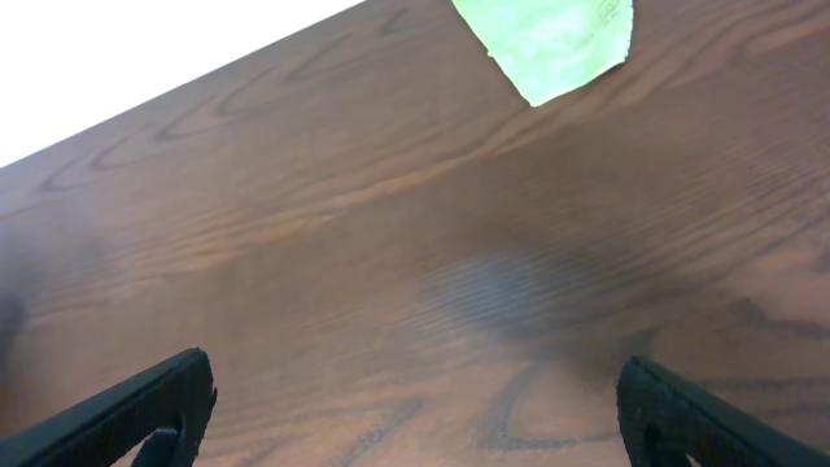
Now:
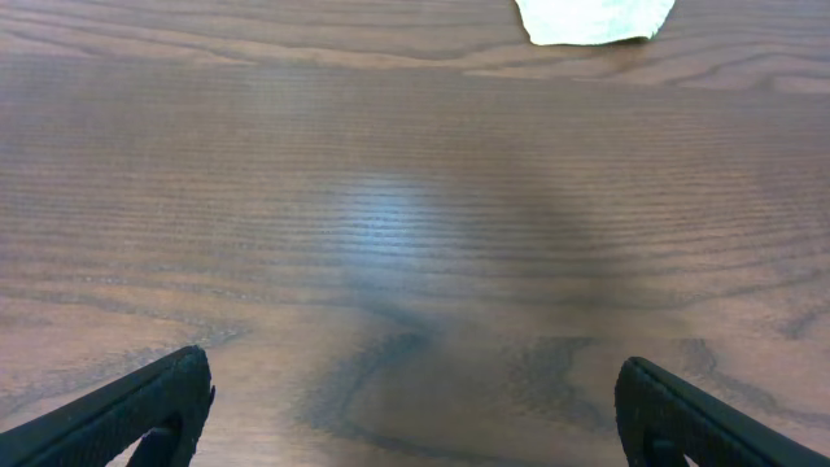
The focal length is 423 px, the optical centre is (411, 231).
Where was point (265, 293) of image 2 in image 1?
[424, 372]
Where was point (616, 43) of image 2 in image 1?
[599, 77]
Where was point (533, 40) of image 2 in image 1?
[532, 104]
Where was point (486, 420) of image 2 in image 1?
[602, 409]
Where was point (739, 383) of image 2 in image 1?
[788, 322]
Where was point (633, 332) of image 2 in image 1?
[689, 311]
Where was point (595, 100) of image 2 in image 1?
[599, 134]
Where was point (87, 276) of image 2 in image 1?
[315, 398]
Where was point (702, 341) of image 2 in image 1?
[747, 299]
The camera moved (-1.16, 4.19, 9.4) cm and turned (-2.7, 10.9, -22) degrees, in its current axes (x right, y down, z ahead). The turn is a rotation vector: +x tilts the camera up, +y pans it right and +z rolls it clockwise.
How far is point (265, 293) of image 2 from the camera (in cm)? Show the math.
In image 1: (424, 372)
Lens distortion: small
With the camera's turn undone = (424, 372) rotated by (2.7, -10.9, 22) degrees = (294, 333)
Disparity in y = 333 - 293 = 40 px
Pixels from centre = 333 - 231 = 102 px
Depth = (focal length * move down - pixels from centre * move ahead) / disparity = (423 * 4.19 - 102 * 9.4) / 40 = (1772.37 - 958.8) / 40 = 813.57 / 40 = 20.3 cm
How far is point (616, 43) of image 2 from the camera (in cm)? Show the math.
In image 1: (599, 77)
Lens distortion: small
With the camera's turn undone = (599, 77) rotated by (2.7, -10.9, 22) degrees = (557, 129)
Disparity in y = 129 - 43 = 86 px
Pixels from centre = 129 - 231 = -102 px
Depth = (focal length * move down - pixels from centre * move ahead) / disparity = (423 * 4.19 - (-102) * 9.4) / 86 = (1772.37 - (-958.8)) / 86 = 2731.17 / 86 = 31.8 cm
